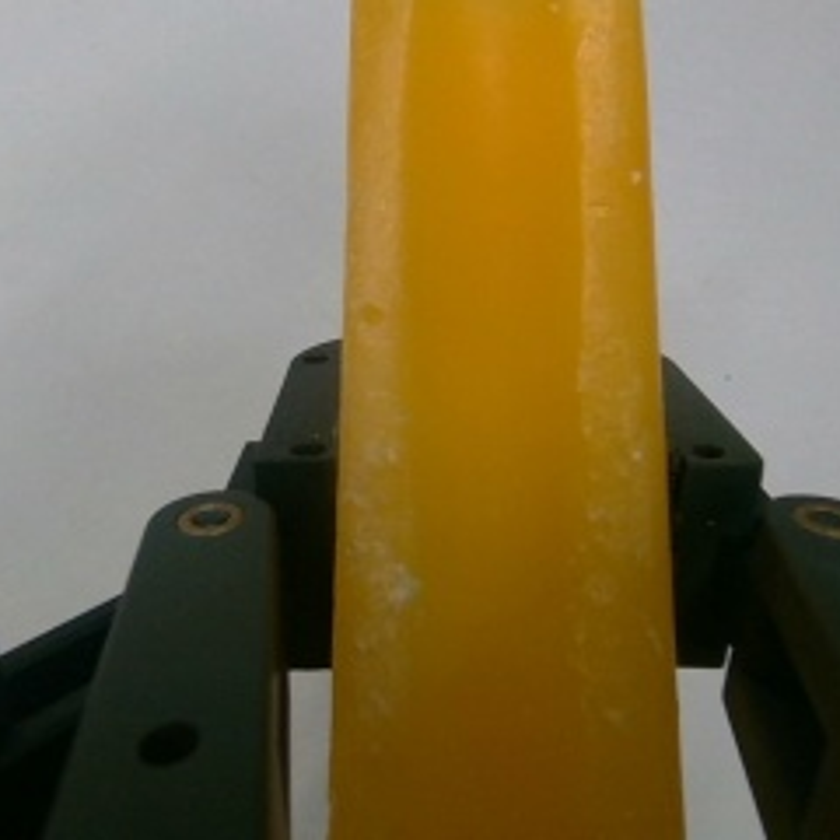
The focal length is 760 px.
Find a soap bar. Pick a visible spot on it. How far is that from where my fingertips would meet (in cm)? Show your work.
Where the fingertips would meet: at (460, 387), depth ≈ 10.8 cm
Soap bar: at (505, 708), depth ≈ 6.9 cm
Forward = object depth - fingertip depth = 6.9 - 10.8 = -3.9 cm
Right of the fingertips ≈ 0.2 cm
Down from the fingertips ≈ 3.1 cm
Distance = √(forward² + right² + down²) = √((-3.9)² + 0.2² + 3.1²) = 5.0 cm
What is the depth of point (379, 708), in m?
0.069
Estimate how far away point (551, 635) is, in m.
0.070
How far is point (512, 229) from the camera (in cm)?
7.7
